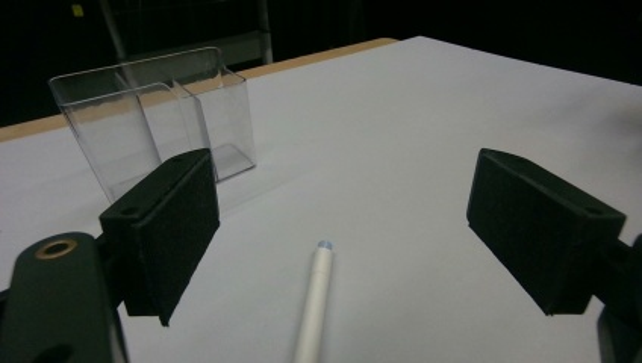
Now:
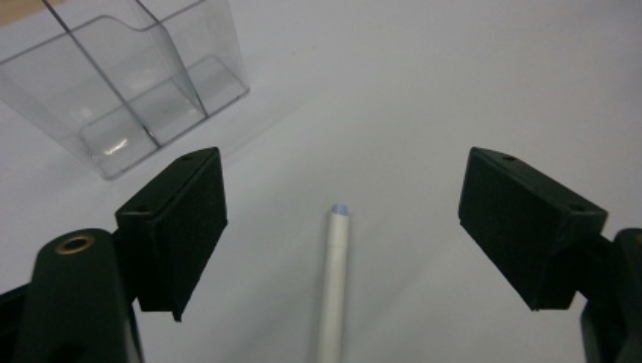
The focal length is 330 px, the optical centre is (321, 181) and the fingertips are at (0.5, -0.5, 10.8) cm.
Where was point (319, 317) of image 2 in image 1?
[299, 337]
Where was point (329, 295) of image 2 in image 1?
[309, 315]
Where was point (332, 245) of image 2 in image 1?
[315, 272]
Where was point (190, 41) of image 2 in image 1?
[214, 123]
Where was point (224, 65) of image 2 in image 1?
[238, 150]
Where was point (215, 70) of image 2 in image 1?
[230, 153]
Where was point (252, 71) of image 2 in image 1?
[260, 154]
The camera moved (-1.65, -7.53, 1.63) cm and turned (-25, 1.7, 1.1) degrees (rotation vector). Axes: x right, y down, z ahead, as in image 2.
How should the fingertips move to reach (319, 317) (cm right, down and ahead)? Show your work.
Same point in image 1: (299, 337)
Lens distortion: small
Corrected for the turn = (299, 337) rotated by (25, -1.7, -1.1) degrees = (293, 183)
Shift in y = 183 − 317 = -134 px
Pixels from centre = 183 − 181 = 2 px
Depth = (focal length × move down − pixels from centre × move ahead) ÷ shift = (330 × (-7.53) − 2 × 1.63) ÷ (-134) = (-2484.9 − 3.26) ÷ (-134) = -2488.16 ÷ (-134) = 18.6 cm
Right of the camera = (x − centre x) × depth ÷ focal length = (319 − 321) × 18.6 ÷ 330 = -0.1 cm
Down from the camera = (y − centre y) × depth ÷ focal length = (317 − 181) × 18.6 ÷ 330 = 7.7 cm
From the fingertips = (right, down, depth) − fingertips = (-0.1, 7.7, 18.6) − (0.5, -0.5, 10.8) = (-0.6, 8.2, 7.8) cm
If I closed now, would that point be between the fingertips? no
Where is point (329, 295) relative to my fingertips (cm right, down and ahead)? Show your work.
Same point in image 1: (309, 315)
Lens distortion: small
Corrected for the turn = (309, 315) rotated by (25, -1.7, -1.1) degrees = (301, 165)
Shift in y = 165 − 295 = -130 px
Pixels from centre = 165 − 181 = -16 px
Depth = (focal length × move down − pixels from centre × move ahead) ÷ shift = (330 × (-7.53) − (-16) × 1.63) ÷ (-130) = (-2484.9 − (-26.08)) ÷ (-130) = -2458.82 ÷ (-130) = 18.9 cm
Right of the camera = (x − centre x) × depth ÷ focal length = (329 − 321) × 18.9 ÷ 330 = 0.5 cm
Down from the camera = (y − centre y) × depth ÷ focal length = (295 − 181) × 18.9 ÷ 330 = 6.5 cm
From the fingertips = (right, down, depth) − fingertips = (0.5, 6.5, 18.9) − (0.5, -0.5, 10.8) = (0.0, 7.0, 8.1) cm
If I closed now, would that point be between the fingertips? no
